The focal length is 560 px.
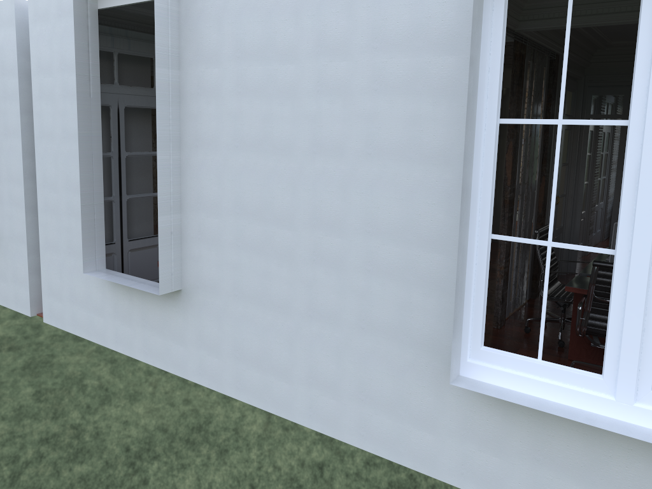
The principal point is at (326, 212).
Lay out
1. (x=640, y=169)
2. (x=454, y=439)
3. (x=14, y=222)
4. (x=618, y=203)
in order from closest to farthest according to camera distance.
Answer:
(x=640, y=169) < (x=454, y=439) < (x=14, y=222) < (x=618, y=203)

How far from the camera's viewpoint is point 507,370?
2703 mm

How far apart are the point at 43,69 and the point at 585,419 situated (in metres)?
4.91

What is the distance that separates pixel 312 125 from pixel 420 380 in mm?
1591

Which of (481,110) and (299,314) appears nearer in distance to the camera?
(481,110)

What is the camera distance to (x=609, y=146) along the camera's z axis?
9985mm

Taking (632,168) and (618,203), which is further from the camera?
(618,203)

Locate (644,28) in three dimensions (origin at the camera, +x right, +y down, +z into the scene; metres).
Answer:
(1.27, -0.73, 2.24)

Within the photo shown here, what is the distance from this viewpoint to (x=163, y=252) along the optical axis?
4030 millimetres

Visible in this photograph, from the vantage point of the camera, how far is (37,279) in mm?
5577

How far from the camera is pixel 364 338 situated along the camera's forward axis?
3313mm

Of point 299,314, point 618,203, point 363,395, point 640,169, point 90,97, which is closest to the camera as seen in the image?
point 640,169

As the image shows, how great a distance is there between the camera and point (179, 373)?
4327mm

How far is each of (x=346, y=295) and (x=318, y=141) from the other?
93 centimetres

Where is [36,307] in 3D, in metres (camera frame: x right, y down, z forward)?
(-2.88, 0.94, 5.60)

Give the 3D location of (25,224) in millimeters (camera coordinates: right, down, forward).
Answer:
(-2900, 110, 5434)

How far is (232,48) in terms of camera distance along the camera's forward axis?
3.67 m

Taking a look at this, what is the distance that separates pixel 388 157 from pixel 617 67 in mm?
5574

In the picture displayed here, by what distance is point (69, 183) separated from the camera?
194 inches

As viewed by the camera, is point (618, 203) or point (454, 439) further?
point (618, 203)

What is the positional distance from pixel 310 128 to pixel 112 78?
3285 millimetres

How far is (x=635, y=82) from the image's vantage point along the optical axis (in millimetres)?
2281

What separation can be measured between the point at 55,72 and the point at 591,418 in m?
4.73
